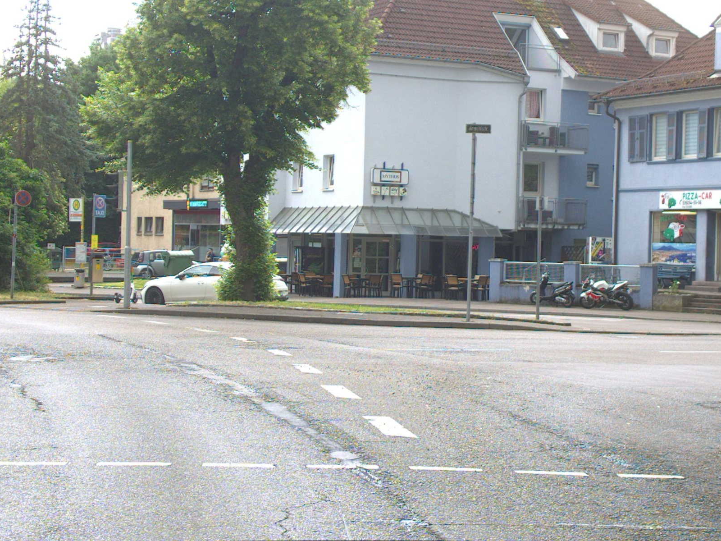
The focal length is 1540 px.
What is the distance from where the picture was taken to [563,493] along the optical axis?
9786 millimetres

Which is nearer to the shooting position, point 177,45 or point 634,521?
point 634,521

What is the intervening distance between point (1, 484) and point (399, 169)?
4753 cm

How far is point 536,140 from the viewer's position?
58.3m

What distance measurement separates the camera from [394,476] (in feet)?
33.4

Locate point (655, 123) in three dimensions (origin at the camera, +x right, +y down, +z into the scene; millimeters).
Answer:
(10236, -5047, 53660)

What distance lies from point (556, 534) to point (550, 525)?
218 millimetres

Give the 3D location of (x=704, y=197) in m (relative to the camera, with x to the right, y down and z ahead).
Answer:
(11.35, -2.39, 51.06)

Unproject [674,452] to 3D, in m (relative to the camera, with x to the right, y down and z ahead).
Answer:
(2.50, 1.44, 12.31)

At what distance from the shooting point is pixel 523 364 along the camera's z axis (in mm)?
21496

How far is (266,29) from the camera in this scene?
35982mm

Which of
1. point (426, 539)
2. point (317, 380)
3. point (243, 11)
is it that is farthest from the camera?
point (243, 11)

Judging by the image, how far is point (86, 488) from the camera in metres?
9.43

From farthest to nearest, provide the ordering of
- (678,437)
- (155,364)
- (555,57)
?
(555,57) → (155,364) → (678,437)

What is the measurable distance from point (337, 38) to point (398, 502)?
25.4m

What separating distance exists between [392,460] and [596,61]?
51.4 metres

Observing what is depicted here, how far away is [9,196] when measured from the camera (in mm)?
44049

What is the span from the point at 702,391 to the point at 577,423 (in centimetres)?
463

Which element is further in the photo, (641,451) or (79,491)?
(641,451)

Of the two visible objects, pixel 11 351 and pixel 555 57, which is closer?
pixel 11 351

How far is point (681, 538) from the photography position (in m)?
8.37

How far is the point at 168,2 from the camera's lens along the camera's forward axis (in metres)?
35.4

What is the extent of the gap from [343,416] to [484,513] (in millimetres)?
5024
